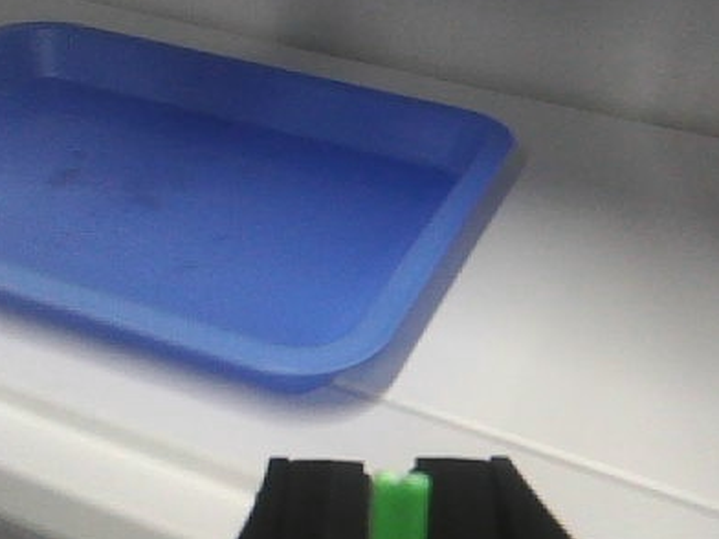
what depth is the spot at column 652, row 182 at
I'd say 53cm.

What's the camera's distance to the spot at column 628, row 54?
Depth: 60cm.

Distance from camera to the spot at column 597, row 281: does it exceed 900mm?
no

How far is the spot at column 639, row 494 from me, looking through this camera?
Maybe 30cm.

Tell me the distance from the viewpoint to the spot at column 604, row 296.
Looks like 41cm.

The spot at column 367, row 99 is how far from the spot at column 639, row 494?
Around 29cm.

